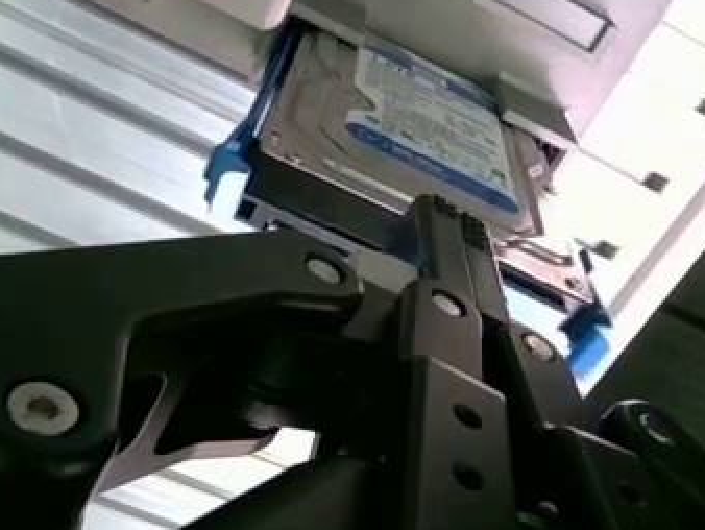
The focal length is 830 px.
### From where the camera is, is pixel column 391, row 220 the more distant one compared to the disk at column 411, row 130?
no

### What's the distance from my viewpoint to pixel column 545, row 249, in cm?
24.0 centimeters

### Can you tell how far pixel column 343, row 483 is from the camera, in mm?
85 millimeters

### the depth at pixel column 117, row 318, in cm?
8.9 centimeters

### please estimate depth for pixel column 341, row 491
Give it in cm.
8.4 centimeters

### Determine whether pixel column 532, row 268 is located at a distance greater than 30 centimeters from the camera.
no

